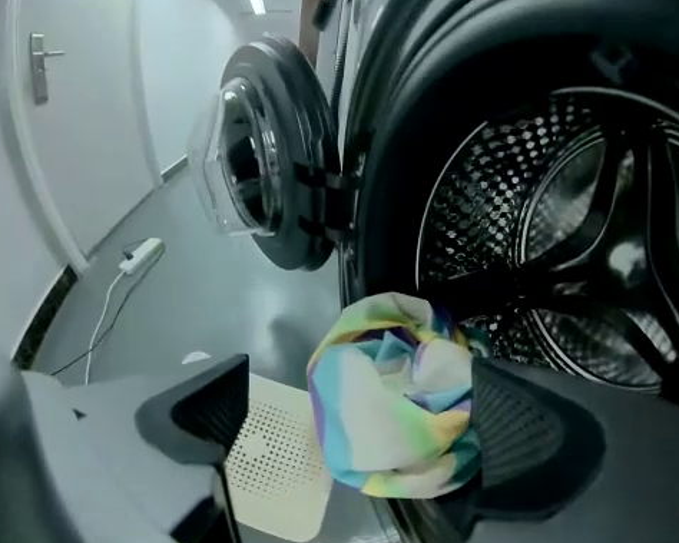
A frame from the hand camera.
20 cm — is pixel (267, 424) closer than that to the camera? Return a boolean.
false
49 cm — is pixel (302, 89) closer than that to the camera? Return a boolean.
true
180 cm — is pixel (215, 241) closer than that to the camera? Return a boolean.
true
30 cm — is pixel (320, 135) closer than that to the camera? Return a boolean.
true
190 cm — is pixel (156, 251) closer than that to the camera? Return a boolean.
true
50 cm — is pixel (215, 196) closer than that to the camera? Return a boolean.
true
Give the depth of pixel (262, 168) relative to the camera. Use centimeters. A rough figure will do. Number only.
29
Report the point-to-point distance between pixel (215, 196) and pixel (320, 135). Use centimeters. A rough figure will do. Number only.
19
